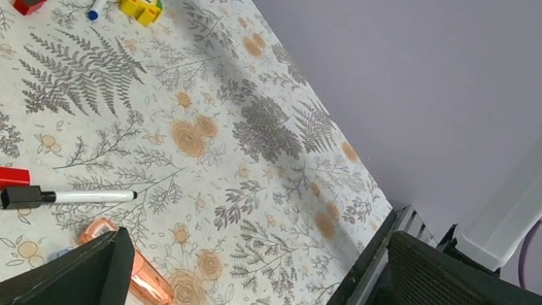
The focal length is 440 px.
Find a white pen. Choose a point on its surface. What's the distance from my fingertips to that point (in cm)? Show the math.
Where the fingertips would meet: pixel (257, 235), depth: about 14.9 cm
White pen: pixel (20, 198), depth: about 29.6 cm
Forward = object depth - fingertip depth = 29.6 - 14.9 = 14.7 cm
Right of the fingertips: about -16.2 cm
Down from the fingertips: about -0.6 cm
Distance = sqrt(forward^2 + right^2 + down^2) = sqrt(14.7^2 + (-16.2)^2 + (-0.6)^2) = 21.9 cm
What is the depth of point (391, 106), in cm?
80.9
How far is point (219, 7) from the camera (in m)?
0.687
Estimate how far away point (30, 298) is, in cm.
8.6
